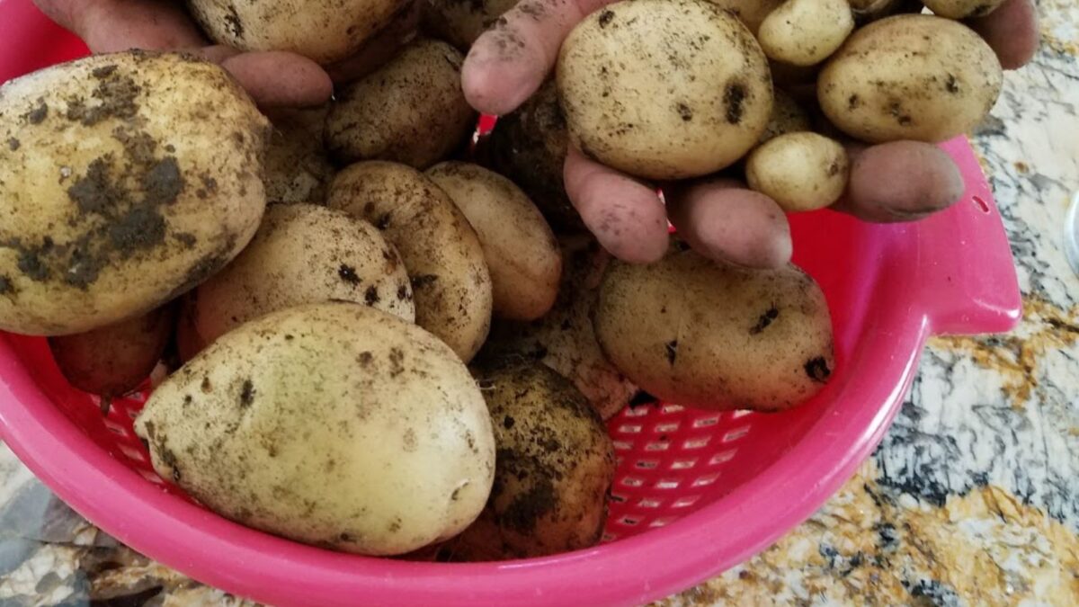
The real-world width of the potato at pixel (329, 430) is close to 0.06 m.
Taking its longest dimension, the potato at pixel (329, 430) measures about 0.09 m.
